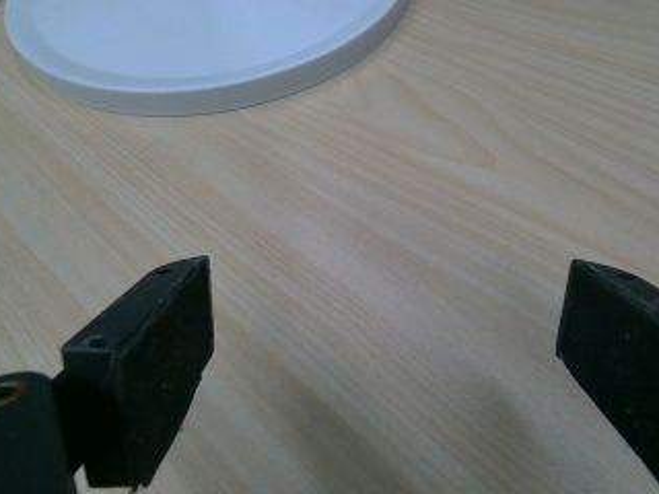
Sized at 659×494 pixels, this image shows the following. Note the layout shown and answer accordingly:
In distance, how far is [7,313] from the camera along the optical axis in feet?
0.468

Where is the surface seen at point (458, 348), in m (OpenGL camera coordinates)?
(0.037, -0.029, -0.127)

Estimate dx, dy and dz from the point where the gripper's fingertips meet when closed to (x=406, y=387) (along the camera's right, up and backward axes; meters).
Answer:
(0.009, -0.032, -0.010)

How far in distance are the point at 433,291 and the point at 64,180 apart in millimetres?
144

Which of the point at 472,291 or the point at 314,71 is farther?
the point at 314,71

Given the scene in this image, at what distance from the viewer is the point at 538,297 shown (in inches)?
5.26

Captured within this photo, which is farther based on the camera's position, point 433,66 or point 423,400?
point 433,66

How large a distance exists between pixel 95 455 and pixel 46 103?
0.615ft

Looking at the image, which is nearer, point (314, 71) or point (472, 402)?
point (472, 402)

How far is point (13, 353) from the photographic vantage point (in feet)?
0.443

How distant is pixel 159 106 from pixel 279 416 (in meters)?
0.136

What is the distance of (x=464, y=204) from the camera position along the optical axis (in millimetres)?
155

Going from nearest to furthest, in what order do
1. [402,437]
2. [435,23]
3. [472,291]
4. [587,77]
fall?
[402,437], [472,291], [587,77], [435,23]

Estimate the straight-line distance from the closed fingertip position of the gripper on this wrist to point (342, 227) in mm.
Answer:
43

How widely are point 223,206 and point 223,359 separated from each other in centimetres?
5.7

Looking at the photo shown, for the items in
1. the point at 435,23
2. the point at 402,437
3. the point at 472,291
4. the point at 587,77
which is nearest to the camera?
the point at 402,437

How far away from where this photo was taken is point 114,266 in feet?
0.492

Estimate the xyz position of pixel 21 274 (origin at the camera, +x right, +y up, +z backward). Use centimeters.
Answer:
(-10.2, -0.9, -15.0)

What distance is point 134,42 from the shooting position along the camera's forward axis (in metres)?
0.206

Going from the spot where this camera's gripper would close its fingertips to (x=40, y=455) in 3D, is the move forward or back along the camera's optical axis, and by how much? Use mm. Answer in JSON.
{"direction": "back", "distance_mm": 63}

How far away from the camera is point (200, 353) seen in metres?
0.088

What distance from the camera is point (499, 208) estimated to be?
0.502 feet

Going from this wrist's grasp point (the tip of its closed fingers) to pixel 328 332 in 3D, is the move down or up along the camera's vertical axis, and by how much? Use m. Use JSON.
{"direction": "down", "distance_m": 0.019}

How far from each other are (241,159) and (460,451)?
4.91 inches

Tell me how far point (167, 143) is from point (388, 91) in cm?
9.4

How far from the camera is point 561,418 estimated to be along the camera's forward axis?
0.376ft

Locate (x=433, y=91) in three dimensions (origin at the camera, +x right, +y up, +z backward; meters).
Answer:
(0.044, 0.066, -0.189)
